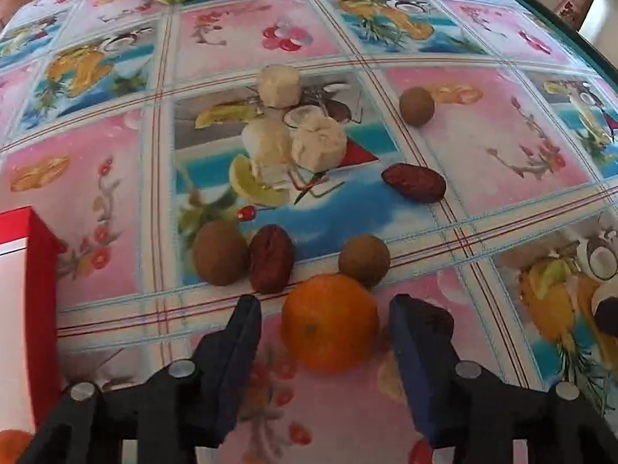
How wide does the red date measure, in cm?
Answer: 1.8 cm
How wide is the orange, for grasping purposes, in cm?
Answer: 3.4 cm
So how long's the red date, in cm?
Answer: 2.8 cm
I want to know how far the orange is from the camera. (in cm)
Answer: 10.6 cm
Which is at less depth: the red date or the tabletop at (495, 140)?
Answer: the red date
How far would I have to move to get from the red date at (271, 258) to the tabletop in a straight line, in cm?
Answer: 16.1 cm
